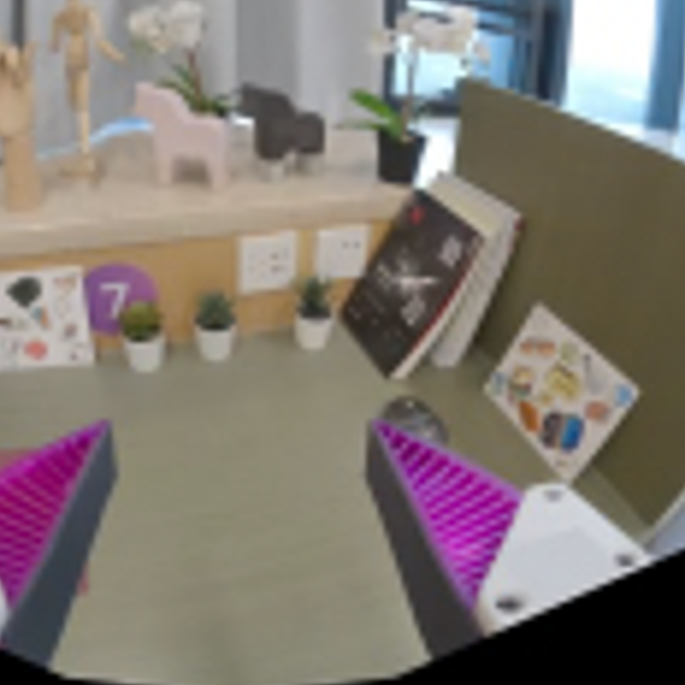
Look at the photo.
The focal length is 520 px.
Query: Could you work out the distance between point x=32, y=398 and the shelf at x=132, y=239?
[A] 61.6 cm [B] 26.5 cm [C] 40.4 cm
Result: B
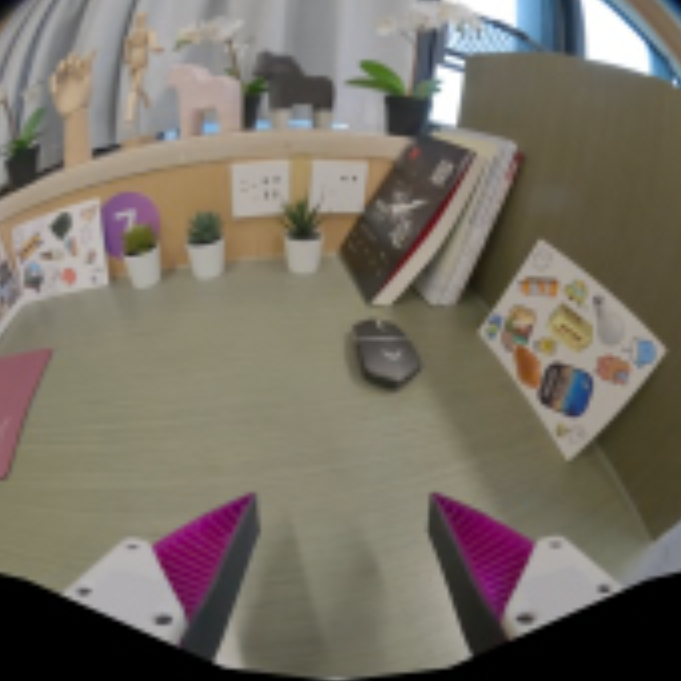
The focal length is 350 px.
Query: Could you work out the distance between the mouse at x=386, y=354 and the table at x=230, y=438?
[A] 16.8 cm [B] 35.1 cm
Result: A
